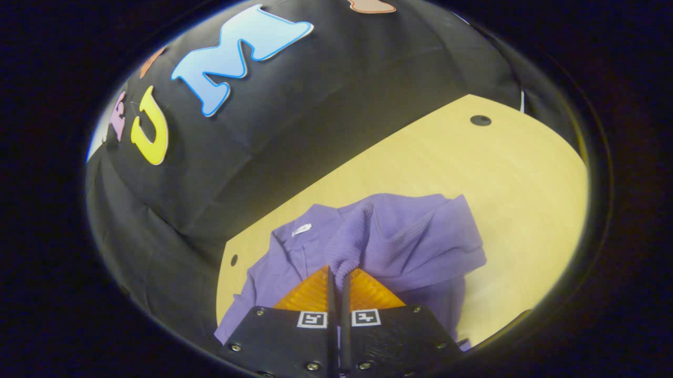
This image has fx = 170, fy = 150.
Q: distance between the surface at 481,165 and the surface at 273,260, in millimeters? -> 466 millimeters
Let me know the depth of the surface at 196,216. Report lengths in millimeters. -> 515 millimeters
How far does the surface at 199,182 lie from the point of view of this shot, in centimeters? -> 43.1 centimeters
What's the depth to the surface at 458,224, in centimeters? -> 15.3 centimeters
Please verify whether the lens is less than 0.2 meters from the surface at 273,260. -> no
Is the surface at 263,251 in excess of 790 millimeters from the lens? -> no
